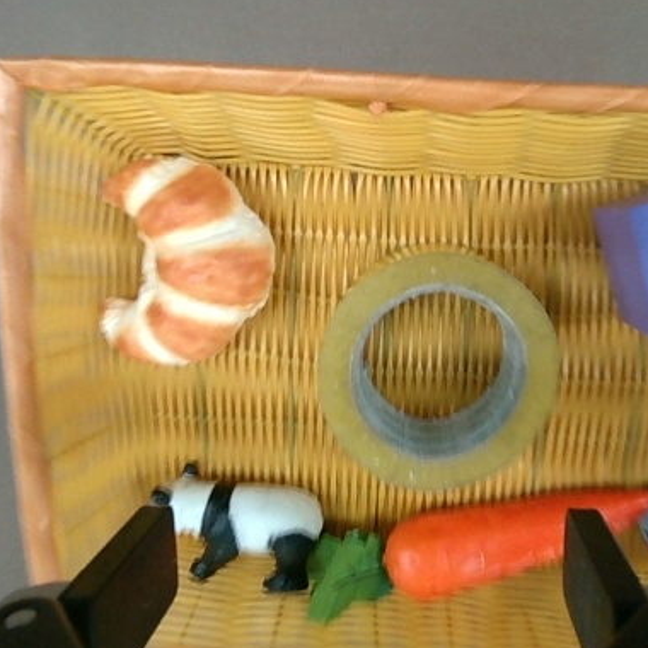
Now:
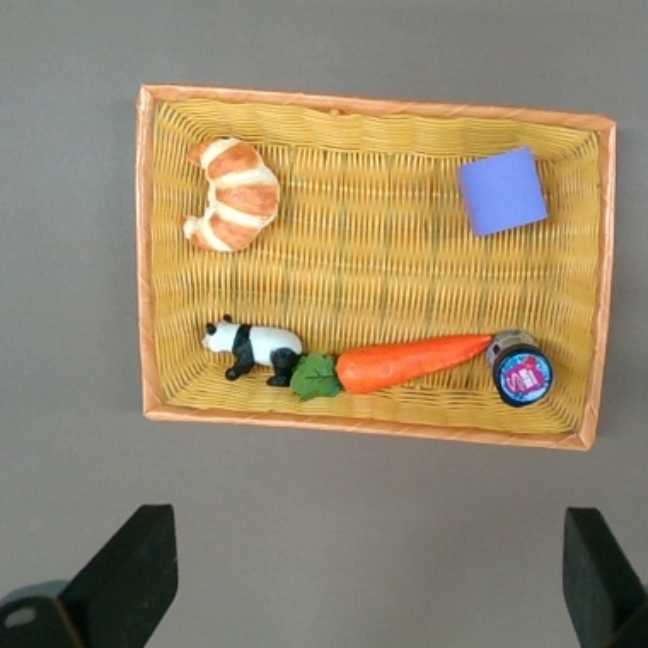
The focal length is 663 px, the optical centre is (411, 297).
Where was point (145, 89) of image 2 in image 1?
[2, 69]
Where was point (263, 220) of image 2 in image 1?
[246, 311]
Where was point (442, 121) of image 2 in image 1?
[586, 121]
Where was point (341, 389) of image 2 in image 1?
[393, 589]
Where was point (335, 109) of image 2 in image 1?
[378, 103]
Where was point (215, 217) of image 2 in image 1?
[156, 309]
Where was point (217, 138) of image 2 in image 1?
[154, 158]
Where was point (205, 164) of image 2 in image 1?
[132, 209]
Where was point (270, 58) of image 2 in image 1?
[249, 6]
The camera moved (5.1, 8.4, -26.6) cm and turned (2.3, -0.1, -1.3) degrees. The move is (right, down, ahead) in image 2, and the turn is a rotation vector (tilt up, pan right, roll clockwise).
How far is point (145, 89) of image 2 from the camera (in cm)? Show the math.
In image 1: (2, 69)
Lens distortion: small
Corrected for the turn = (2, 69) rotated by (-2.3, 0.1, 1.3) degrees = (14, 90)
Parallax in x = 14 - 145 = -131 px
Pixels from centre = 14 - 411 = -397 px
Depth = (focal length · move right - pixels from centre · move ahead) / parallax = (663 · 5.1 - (-397) · (-26.6)) / (-131) = (3381.3 - 10560.2) / (-131) = -7178.9 / (-131) = 54.8 cm
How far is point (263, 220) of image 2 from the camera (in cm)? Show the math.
In image 1: (246, 311)
Lens distortion: small
Corrected for the turn = (246, 311) rotated by (-2.3, 0.1, 1.3) degrees = (246, 334)
Parallax in y = 334 - 220 = 114 px
Pixels from centre = 334 - 297 = 37 px
Depth = (focal length · move down - pixels from centre · move ahead) / parallax = (663 · 8.4 - 37 · (-26.6)) / 114 = (5569.2 - (-984.2)) / 114 = 6553.4 / 114 = 57.5 cm
